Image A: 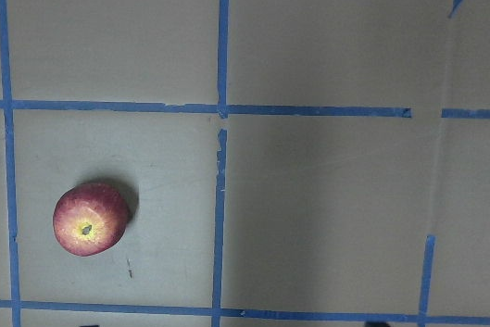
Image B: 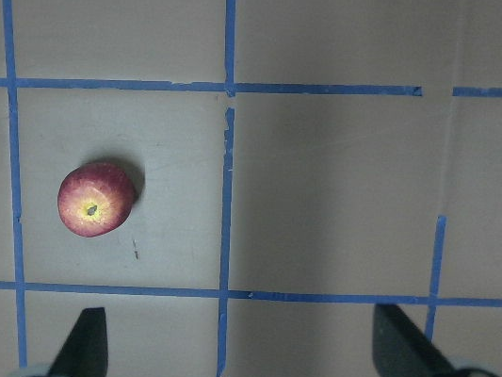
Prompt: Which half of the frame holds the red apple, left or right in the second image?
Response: left

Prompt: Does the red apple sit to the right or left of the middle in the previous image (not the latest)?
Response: left

